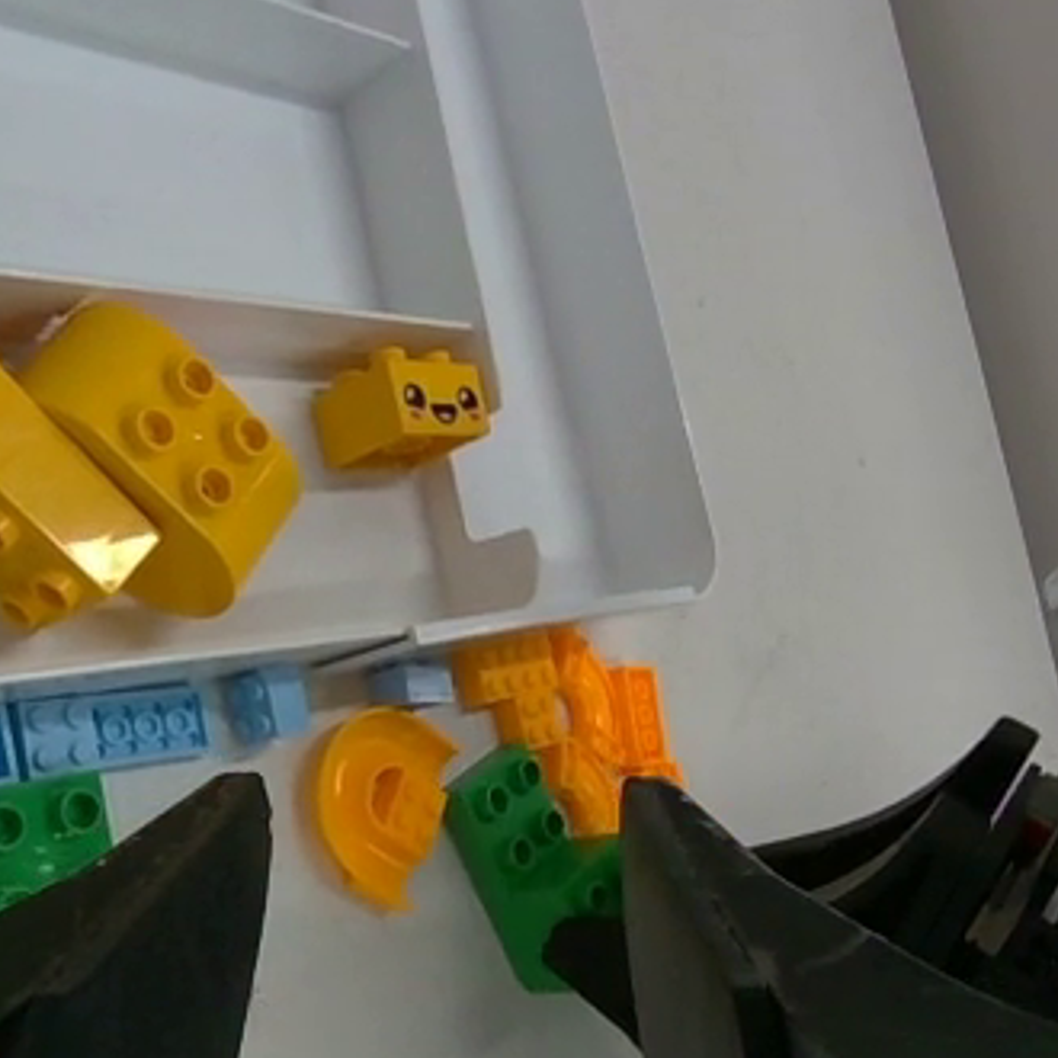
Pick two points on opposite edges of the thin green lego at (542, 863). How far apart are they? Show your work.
Real size ≈ 3.5 cm
Edge pixels: (479, 893), (593, 840)
Size in the image = √((593 − 479)² + (893 − 840)²) = 126 px
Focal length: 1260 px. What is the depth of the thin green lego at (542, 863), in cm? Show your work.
Distance = focal length × real size ÷ size in the image = 1260 × 3.5 ÷ 126 = 35.0 cm
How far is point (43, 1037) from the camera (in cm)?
7.8
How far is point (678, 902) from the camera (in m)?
0.111
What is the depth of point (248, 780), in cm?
14.7
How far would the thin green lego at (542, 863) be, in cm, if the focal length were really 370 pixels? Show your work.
Distance = focal length × real size ÷ size in the image = 370 × 3.5 ÷ 126 = 10.3 cm
